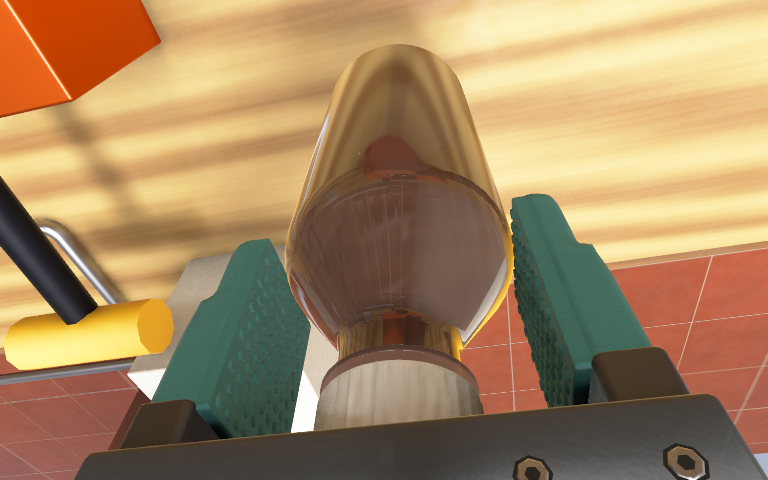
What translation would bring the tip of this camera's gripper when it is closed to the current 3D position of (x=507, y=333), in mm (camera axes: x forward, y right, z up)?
(1437, 427, -318)

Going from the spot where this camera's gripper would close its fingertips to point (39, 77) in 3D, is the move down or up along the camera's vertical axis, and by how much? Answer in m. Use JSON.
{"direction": "up", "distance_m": 0.081}

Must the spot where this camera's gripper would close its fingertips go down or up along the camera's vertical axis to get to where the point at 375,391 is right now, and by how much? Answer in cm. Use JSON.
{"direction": "down", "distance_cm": 1.8}

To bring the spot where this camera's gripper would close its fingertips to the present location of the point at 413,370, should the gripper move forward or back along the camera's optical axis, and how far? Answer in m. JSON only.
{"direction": "back", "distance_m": 0.049}

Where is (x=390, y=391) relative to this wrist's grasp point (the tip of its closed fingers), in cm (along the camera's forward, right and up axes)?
(-5.3, -0.3, -1.8)

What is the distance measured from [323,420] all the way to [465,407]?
0.026 metres

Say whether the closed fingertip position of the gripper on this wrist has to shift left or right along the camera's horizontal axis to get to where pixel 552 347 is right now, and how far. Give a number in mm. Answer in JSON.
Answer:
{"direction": "right", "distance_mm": 29}

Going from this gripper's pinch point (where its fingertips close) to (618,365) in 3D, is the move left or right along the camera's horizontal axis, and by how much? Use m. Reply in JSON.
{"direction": "right", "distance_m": 0.032}

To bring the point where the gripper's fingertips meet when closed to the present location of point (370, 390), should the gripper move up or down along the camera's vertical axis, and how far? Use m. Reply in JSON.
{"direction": "down", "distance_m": 0.018}

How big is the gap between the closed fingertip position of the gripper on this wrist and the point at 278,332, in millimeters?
38

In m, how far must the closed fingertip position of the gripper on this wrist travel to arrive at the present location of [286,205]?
0.245

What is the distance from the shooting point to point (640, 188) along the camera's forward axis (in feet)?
1.126

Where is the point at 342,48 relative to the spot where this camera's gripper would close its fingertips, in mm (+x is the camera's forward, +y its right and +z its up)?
(153, -31, 130)

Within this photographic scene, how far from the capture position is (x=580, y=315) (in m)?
0.081

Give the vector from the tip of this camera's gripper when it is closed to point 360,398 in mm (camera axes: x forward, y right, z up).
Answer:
(-52, -9, -19)

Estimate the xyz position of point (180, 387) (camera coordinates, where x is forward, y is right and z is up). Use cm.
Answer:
(8.8, -4.0, -2.9)

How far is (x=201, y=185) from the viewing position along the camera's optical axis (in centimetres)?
34.9

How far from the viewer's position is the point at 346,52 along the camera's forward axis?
286 millimetres
